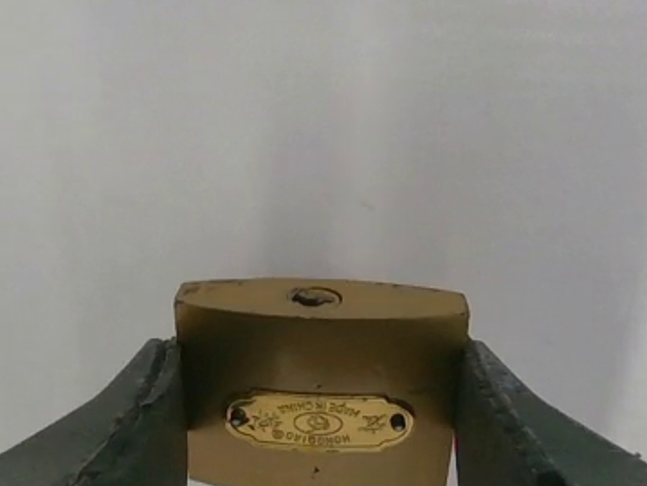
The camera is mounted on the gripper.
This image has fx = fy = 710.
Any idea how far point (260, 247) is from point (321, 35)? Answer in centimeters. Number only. 6.1
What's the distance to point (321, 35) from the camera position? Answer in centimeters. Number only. 17.9
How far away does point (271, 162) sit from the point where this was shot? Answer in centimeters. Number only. 19.3
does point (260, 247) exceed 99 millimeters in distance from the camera Yep
